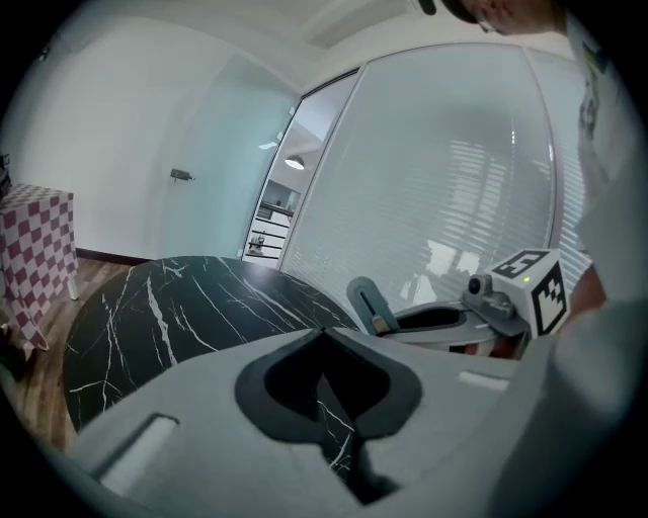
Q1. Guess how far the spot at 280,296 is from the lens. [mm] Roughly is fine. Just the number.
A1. 543

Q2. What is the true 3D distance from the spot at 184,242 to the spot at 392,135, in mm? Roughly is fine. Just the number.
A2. 1958

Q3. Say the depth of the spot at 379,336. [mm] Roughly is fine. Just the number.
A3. 127

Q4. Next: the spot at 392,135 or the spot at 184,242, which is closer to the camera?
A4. spot at 392,135

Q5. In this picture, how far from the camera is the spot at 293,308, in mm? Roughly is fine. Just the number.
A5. 508

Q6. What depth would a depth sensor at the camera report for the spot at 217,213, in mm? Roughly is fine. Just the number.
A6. 1421

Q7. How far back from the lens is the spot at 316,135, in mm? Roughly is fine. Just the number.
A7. 1987

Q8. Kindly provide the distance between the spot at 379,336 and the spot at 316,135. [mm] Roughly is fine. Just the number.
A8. 2689

